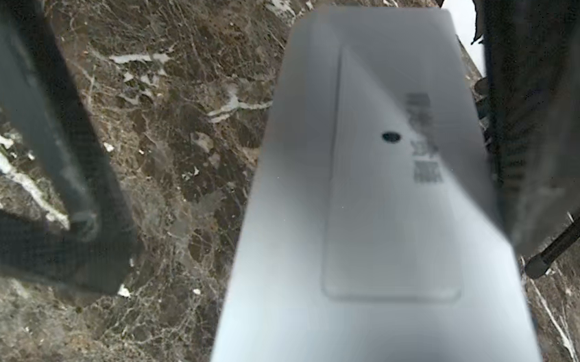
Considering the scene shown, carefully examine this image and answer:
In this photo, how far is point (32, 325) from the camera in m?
0.256

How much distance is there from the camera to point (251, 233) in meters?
0.079

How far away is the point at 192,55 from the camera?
351 mm

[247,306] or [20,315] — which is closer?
[247,306]

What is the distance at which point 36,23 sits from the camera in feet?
0.307

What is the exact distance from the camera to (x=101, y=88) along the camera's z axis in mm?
312

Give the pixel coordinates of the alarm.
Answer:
(383, 285)

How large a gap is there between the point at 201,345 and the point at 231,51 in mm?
201

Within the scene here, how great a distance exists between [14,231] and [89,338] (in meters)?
0.195

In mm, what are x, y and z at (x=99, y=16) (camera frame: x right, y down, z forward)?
(-125, -105, 330)

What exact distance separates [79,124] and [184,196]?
212 mm

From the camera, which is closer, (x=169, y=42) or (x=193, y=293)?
(x=193, y=293)

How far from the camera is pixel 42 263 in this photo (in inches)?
3.64

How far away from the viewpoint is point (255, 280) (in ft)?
0.242

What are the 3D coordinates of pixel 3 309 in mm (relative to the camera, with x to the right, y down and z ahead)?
(-133, 56, 253)

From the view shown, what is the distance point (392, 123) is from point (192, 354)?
23.1 centimetres

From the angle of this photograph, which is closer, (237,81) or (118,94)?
(118,94)

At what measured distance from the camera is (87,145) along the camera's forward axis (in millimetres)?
102
